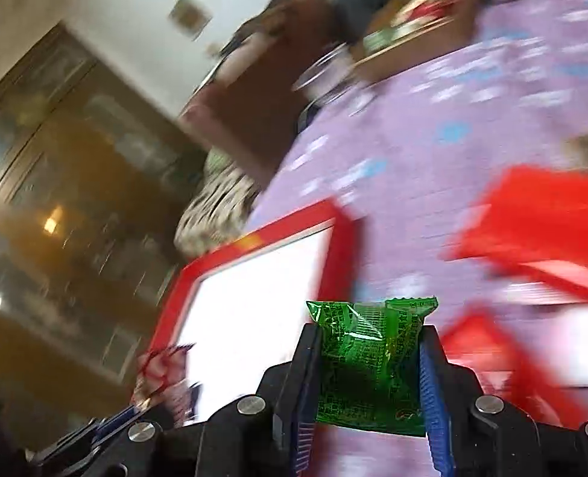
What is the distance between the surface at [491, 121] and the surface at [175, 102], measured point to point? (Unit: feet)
approx. 11.0ft
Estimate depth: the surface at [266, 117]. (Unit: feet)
approx. 4.6ft
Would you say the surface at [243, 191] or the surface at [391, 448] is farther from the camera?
the surface at [243, 191]
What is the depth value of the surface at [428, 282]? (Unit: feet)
approx. 0.7ft
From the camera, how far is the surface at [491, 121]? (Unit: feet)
approx. 0.8ft
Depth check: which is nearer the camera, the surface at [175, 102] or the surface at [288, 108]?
the surface at [288, 108]
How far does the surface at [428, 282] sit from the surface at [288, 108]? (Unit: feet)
approx. 4.5ft
